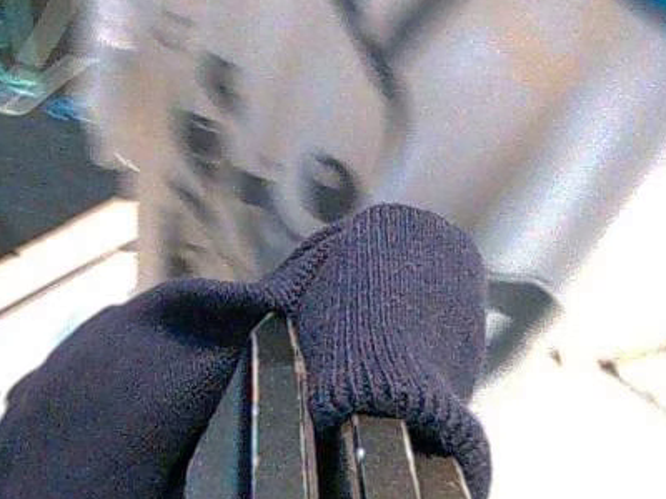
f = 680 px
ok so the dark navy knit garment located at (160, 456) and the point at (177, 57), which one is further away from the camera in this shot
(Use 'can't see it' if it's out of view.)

The point at (177, 57).

